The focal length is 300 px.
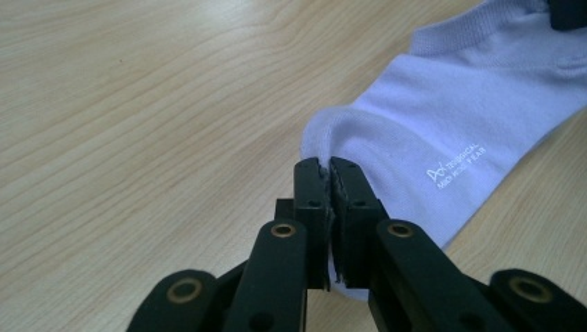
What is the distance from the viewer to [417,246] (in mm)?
63

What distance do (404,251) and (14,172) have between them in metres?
0.192

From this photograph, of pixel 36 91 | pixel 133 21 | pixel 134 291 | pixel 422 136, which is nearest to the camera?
pixel 134 291

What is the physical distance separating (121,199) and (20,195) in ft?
0.163

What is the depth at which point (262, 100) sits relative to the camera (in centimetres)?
18.6

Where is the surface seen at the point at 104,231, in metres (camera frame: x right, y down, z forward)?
(-0.091, 0.032, 0.144)

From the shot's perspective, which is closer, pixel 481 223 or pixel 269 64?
pixel 481 223

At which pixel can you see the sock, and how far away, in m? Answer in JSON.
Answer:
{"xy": [445, 132], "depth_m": 0.158}

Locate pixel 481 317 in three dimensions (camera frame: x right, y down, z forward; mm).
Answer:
(29, 23, 46)

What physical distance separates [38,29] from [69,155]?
10.8 cm

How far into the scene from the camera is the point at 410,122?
161mm

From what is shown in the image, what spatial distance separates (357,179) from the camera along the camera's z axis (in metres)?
0.083

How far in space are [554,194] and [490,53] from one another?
0.303ft

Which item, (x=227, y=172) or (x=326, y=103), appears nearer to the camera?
(x=227, y=172)

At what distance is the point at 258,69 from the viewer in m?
0.197

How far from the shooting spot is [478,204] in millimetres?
159

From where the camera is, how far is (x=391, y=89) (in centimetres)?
16.9

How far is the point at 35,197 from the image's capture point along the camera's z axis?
150mm
